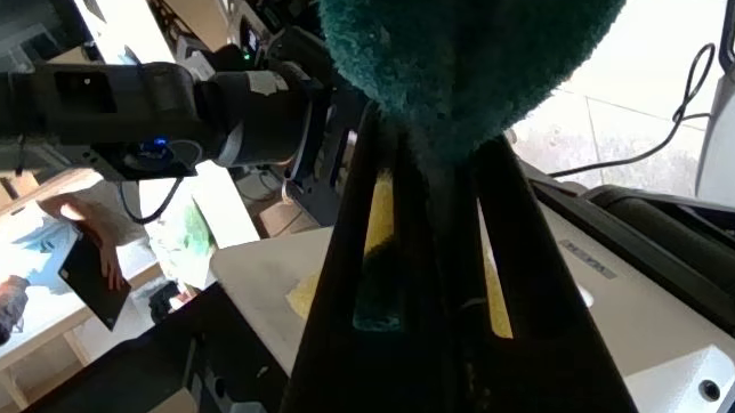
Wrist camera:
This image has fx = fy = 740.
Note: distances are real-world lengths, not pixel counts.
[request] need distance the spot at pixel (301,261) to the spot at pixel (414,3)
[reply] It's about 26.3 cm.
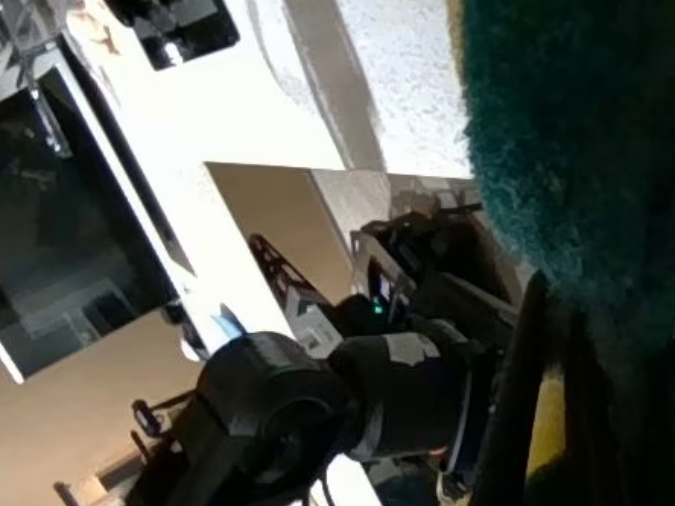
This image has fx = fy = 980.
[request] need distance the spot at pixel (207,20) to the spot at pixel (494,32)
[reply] It's about 73.6 cm.
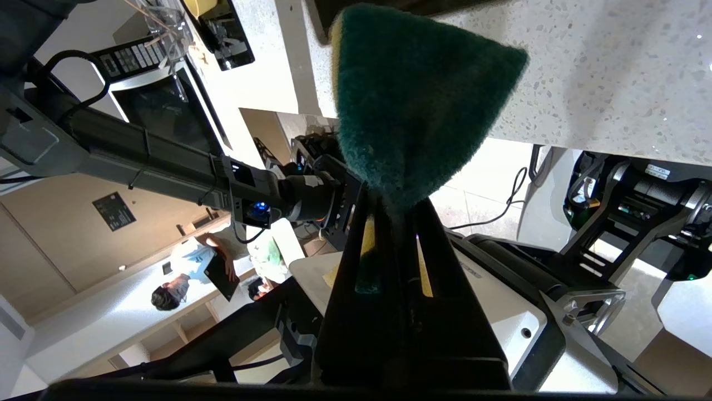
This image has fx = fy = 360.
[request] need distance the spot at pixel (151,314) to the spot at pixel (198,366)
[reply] It's about 317.5 cm.
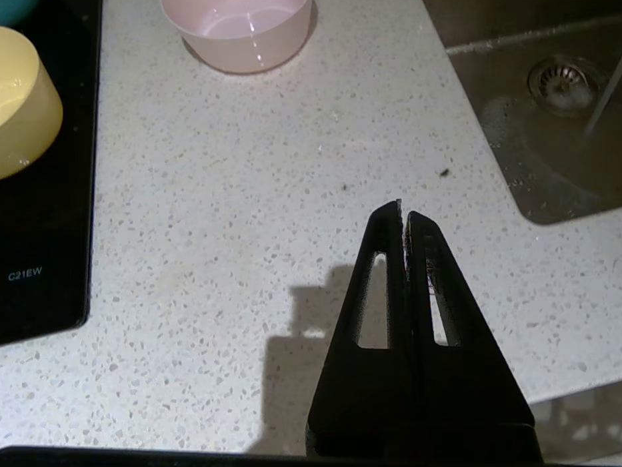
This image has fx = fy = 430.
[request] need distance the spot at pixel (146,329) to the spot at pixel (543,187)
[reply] It's about 46.9 cm.
